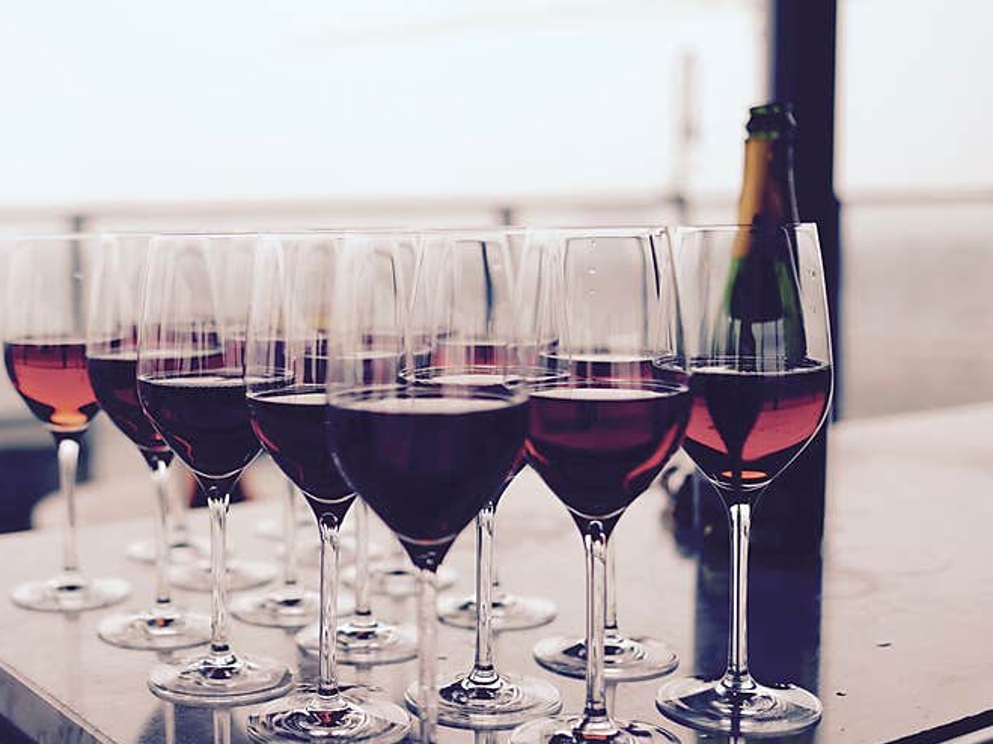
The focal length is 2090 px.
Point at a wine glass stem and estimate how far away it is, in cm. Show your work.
Location: (595, 631)
Edge pixels: (595, 737), (597, 520)
Apparent size = √((597 − 595)² + (737 − 520)²) = 217 px
Actual size ≈ 9.8 cm
Distance = focal length × actual size / apparent size = 2090 × 9.8 / 217 = 94.4 cm
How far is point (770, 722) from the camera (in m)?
0.975
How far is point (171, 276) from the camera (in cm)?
104.2
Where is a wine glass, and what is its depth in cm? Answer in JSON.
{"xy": [425, 512], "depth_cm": 87.4}
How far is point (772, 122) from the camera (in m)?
1.158
